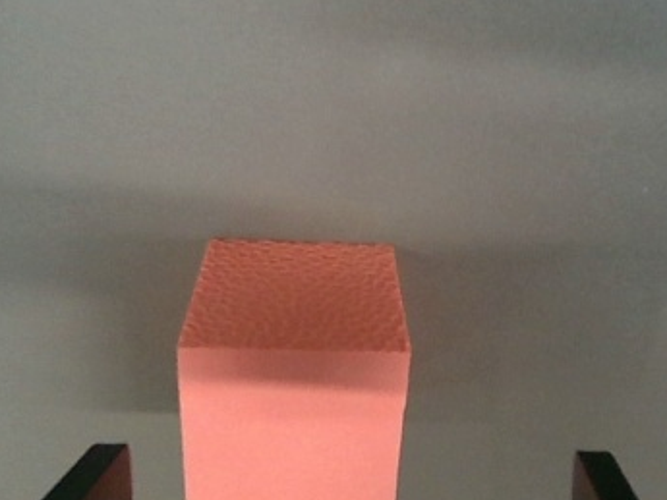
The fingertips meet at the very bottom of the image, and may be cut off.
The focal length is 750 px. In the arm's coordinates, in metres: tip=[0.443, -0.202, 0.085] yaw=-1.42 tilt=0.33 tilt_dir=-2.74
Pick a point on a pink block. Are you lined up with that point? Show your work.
Pink block: pixel (292, 340)
Going straight down, the gripper lands at: (349, 384)
Error right in the image: about -0.014 m
Error up in the image: about 0.012 m
Image right, in the arm's axes = (cos(yaw), sin(yaw)) = (cos(-1.42), sin(-1.42)) = (0.150, -0.989)
Image up, in the arm's axes = (-sin(yaw), cos(yaw)) = (0.989, 0.150)
Move = error right * image right + error up * image up = -0.014 * (0.150, -0.989) + 0.012 * (0.989, 0.150) = (0.010, 0.016) m
New position = tip + move = (0.443, -0.202) + (0.010, 0.016) = (0.453, -0.186) m
Distance to move = sqrt(0.010^2 + 0.016^2) = 0.019 m
Lined up (within 0.02 m)? 0.019 < 0.02, so yes
